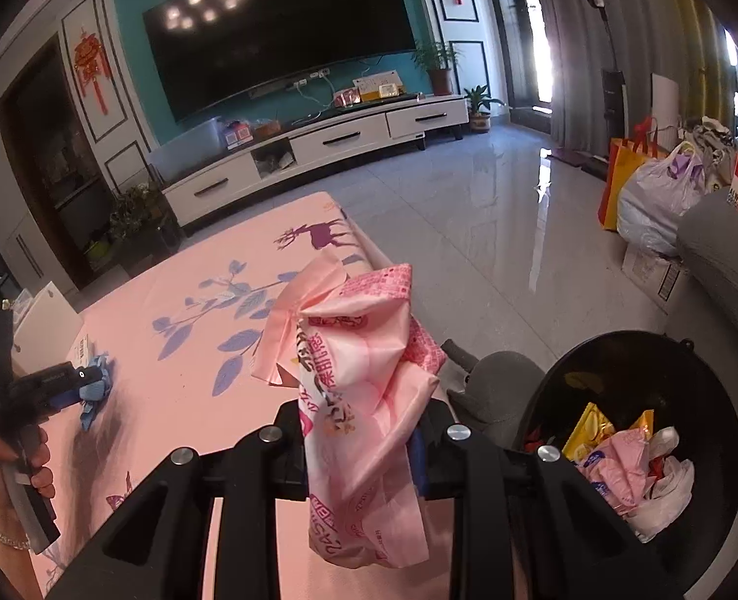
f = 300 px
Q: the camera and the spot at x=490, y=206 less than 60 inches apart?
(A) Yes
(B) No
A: (A)
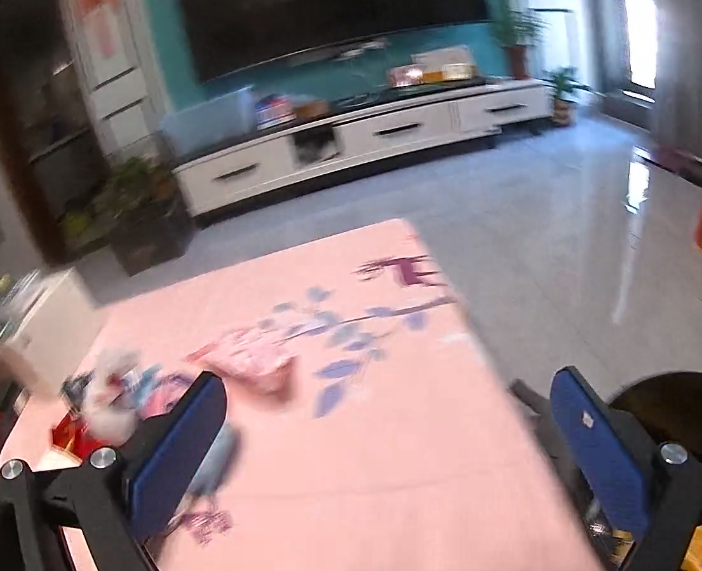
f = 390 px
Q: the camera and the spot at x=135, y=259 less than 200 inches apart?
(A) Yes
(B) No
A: (A)
